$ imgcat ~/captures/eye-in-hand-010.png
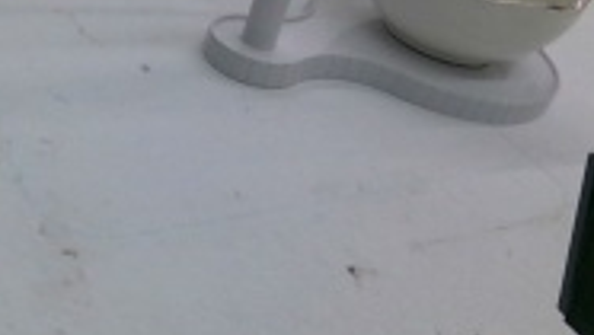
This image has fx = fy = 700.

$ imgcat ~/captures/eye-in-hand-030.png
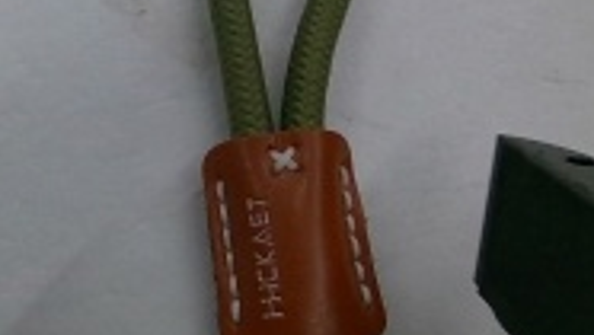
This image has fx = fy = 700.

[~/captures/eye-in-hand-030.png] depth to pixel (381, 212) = 12.7 cm
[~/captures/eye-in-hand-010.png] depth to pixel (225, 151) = 32.9 cm
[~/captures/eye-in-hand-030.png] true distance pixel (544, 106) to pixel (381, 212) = 3.9 cm
